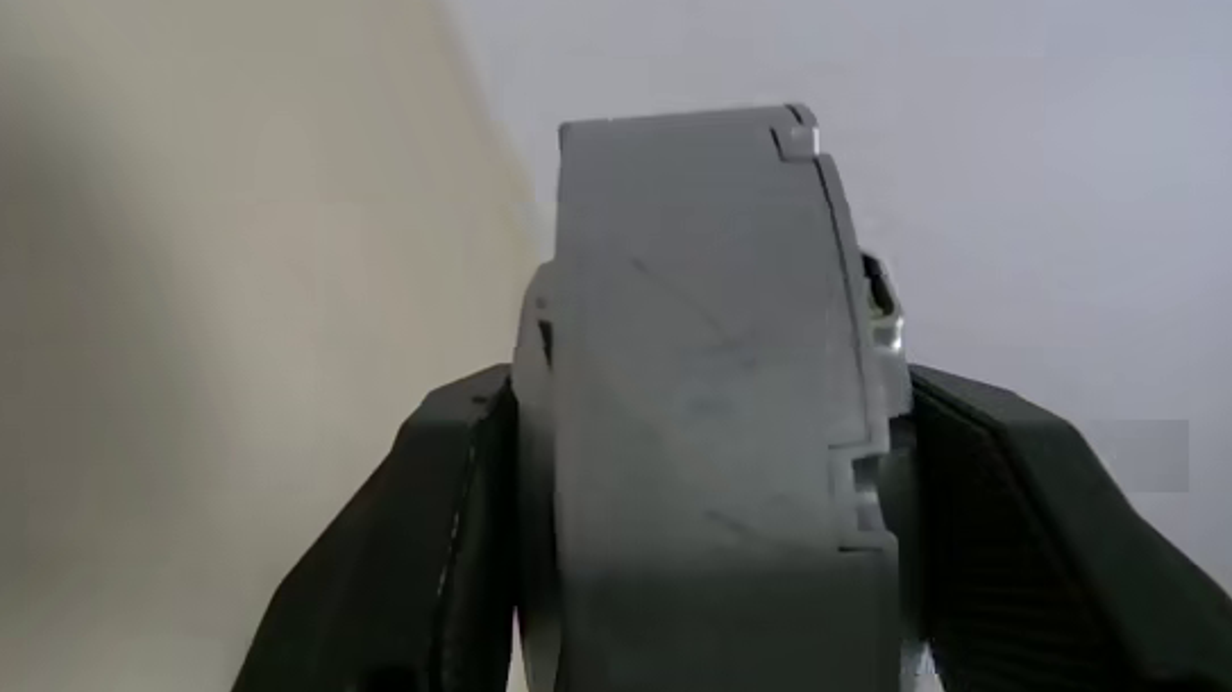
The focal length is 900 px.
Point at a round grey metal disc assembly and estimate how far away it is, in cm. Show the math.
Location: (711, 380)
Endpoints: (520, 491), (908, 476)
Apparent size = sqrt((908 - 520)^2 + (491 - 476)^2) = 388 px
Physical size ≈ 3.5 cm
Distance from the camera = focal length * physical size / apparent size = 900 * 3.5 / 388 = 8.1 cm
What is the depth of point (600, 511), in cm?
7.3
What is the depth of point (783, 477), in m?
0.073
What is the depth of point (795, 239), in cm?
8.4
